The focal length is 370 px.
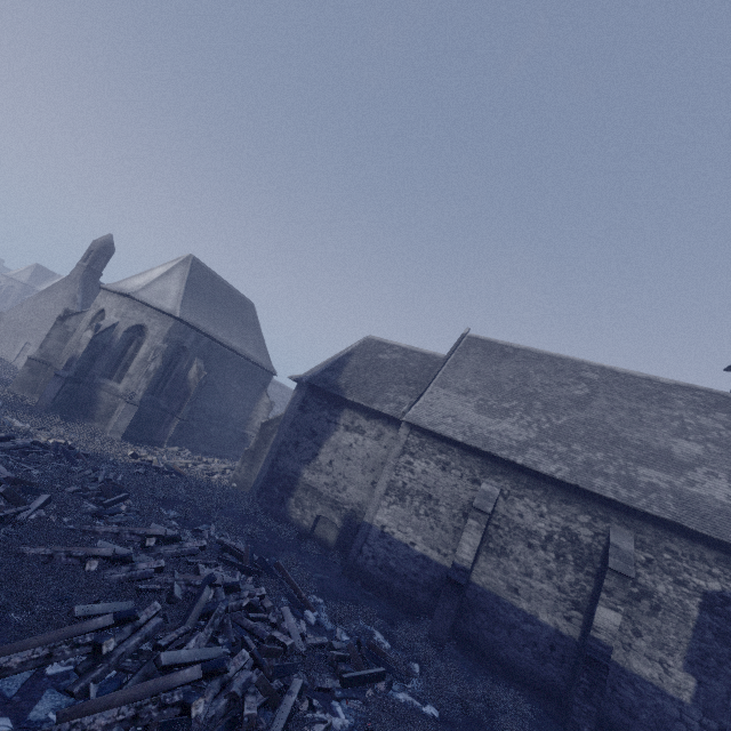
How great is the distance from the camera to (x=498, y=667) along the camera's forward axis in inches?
485

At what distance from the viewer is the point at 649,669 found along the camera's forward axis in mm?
10984

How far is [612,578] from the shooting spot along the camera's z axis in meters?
11.2

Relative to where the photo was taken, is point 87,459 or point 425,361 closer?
point 87,459

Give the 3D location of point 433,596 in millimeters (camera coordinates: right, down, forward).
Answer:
(2561, 8716, 13773)

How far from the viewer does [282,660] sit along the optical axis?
804 cm

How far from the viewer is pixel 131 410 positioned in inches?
779

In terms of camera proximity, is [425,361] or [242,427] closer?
[425,361]

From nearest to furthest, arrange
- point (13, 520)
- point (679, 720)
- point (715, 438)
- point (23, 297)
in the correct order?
point (13, 520) → point (679, 720) → point (715, 438) → point (23, 297)

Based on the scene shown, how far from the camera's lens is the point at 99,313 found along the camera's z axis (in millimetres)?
21500

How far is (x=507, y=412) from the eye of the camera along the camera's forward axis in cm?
1627

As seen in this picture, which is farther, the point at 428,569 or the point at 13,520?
the point at 428,569

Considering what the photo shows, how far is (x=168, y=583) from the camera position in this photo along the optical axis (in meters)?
8.45

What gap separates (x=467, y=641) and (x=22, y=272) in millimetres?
92329

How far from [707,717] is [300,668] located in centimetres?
1170

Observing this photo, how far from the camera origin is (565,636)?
1196cm

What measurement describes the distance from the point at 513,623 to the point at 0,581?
553 inches

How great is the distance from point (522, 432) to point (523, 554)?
464 centimetres

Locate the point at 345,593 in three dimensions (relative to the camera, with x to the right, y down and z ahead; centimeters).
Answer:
(-74, 845, 1355)

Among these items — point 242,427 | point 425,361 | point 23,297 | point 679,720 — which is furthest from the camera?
point 23,297

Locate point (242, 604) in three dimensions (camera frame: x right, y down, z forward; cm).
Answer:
(-301, 586, 895)

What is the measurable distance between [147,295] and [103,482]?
12693 millimetres

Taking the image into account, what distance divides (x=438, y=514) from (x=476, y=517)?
1.88 m
